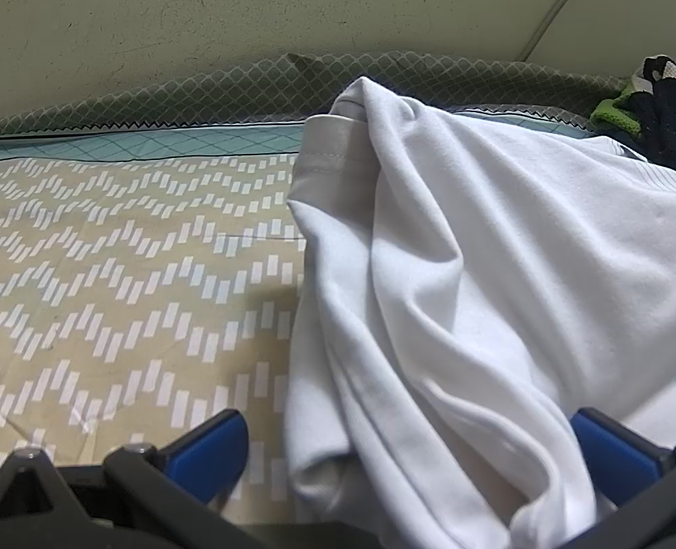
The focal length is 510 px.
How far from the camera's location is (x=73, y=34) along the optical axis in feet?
1.269

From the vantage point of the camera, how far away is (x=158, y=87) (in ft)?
1.369

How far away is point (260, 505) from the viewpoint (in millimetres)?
137

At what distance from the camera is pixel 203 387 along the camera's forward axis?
0.177 m

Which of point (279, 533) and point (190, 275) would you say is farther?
point (190, 275)

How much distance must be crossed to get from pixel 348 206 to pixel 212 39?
345 millimetres

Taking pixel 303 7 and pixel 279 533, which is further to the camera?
pixel 303 7

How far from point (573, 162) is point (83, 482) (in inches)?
7.16

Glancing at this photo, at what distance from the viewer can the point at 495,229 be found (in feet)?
0.508

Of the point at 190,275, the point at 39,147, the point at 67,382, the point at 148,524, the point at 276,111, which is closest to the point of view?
the point at 148,524

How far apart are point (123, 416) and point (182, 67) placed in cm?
36.1

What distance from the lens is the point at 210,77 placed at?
418mm

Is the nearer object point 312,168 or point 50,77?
point 312,168

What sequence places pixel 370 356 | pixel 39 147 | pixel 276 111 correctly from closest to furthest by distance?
pixel 370 356
pixel 39 147
pixel 276 111

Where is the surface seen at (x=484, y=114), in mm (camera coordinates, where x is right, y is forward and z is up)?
(128, 428, 145)

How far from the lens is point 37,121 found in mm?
409

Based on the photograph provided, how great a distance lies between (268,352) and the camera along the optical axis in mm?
192

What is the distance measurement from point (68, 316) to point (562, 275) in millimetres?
201

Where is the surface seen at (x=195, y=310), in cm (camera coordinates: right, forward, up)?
(-6.1, 21.1, -1.5)

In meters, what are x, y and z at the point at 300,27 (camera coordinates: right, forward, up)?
(-0.040, 0.424, 0.224)

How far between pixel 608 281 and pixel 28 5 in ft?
1.654

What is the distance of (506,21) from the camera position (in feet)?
1.441

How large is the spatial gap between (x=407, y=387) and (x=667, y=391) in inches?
3.69
